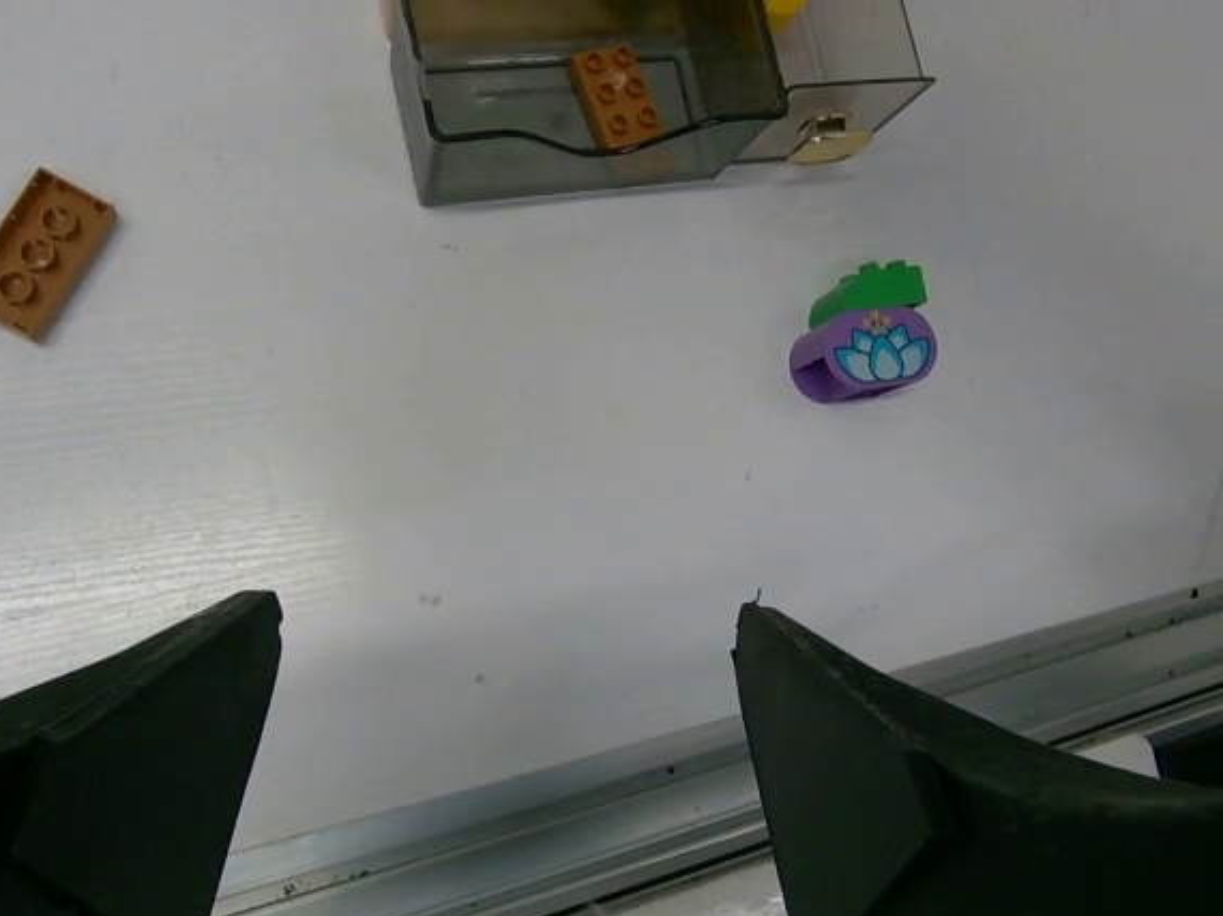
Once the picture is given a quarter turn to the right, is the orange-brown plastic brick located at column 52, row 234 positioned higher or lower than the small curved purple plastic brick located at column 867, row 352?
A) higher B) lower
A
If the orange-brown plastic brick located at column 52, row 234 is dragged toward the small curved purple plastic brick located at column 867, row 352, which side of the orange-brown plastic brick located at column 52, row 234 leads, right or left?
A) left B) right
B
